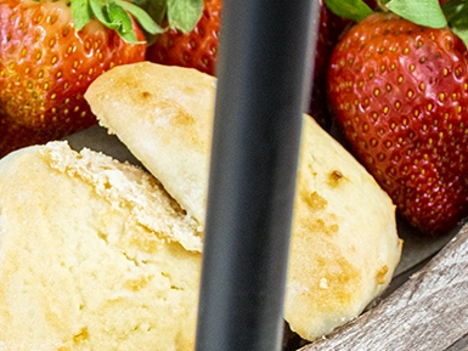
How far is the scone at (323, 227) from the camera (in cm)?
92.1
